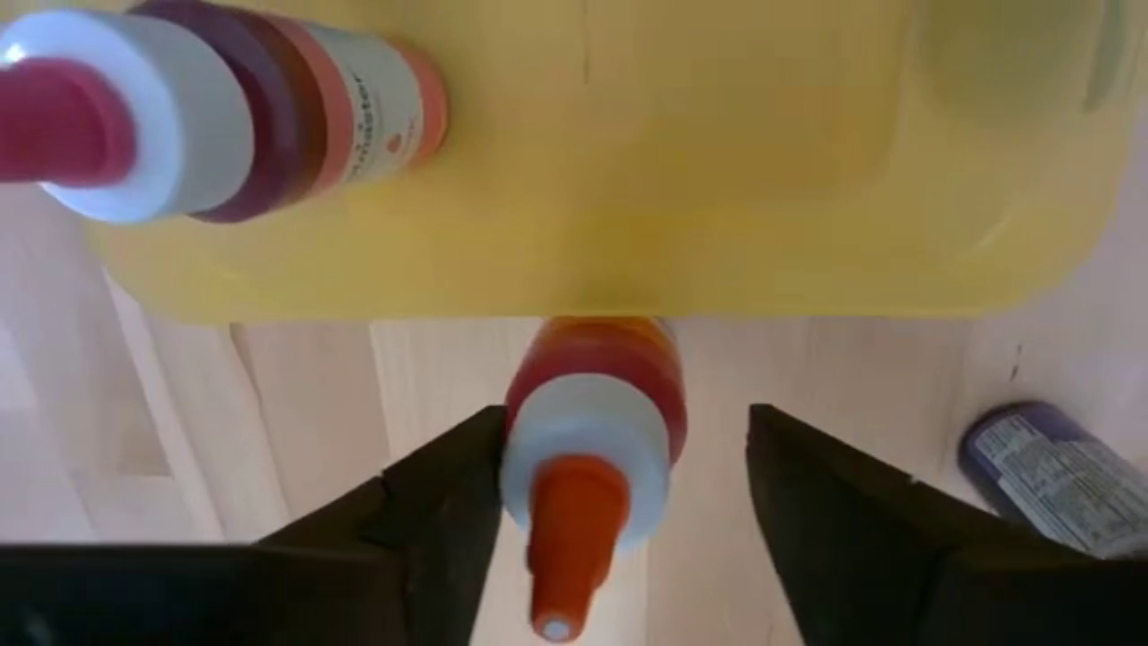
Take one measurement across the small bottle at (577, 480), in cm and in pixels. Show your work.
Physical size ≈ 2.6 cm
Edge pixels: (501, 480), (668, 480)
Size in pixels = 668 − 501 = 167 px
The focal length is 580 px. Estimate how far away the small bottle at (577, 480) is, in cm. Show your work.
Distance from the camera = focal length × physical size / size in pixels = 580 × 2.6 / 167 = 9.0 cm
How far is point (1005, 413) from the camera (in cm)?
17.6
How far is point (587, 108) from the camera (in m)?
0.161
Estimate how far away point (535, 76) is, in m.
0.160
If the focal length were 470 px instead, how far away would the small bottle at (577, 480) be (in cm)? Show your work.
Distance from the camera = focal length × physical size / size in pixels = 470 × 2.6 / 167 = 7.3 cm
